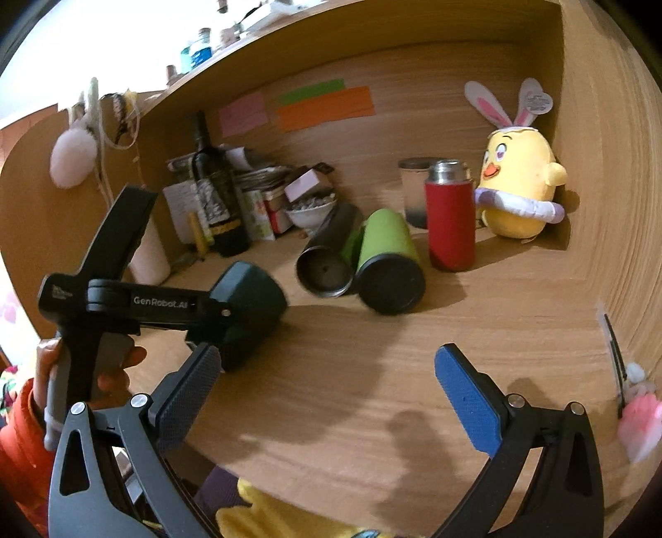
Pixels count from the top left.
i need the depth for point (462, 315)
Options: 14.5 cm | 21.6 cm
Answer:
21.6 cm
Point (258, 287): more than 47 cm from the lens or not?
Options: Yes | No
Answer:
No
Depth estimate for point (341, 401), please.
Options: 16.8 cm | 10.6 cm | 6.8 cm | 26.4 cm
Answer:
16.8 cm
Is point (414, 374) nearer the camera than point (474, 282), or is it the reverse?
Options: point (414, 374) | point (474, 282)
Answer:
point (414, 374)
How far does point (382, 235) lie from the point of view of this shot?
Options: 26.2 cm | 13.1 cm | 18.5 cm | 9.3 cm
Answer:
26.2 cm
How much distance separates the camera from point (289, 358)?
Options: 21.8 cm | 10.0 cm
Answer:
21.8 cm
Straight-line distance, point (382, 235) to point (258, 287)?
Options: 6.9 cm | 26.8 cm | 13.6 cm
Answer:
13.6 cm
